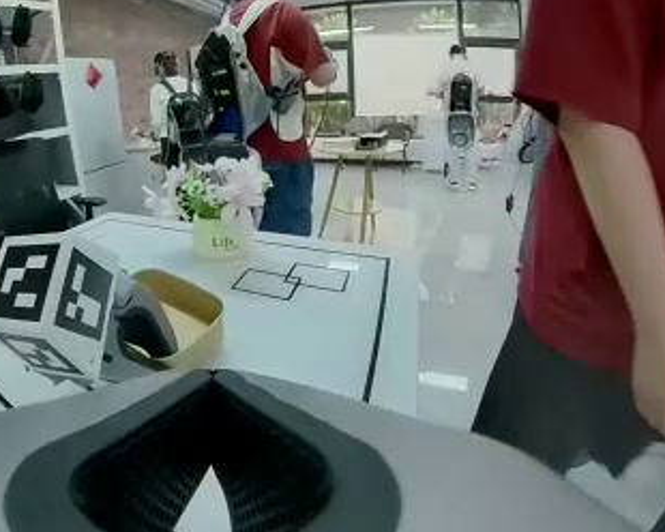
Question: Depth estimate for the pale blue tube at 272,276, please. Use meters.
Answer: I can't spot any pale blue tube.

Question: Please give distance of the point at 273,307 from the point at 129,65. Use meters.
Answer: 3.7 m

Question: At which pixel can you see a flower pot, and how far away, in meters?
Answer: 217,202, 0.5 m

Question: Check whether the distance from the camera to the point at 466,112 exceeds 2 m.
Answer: Yep

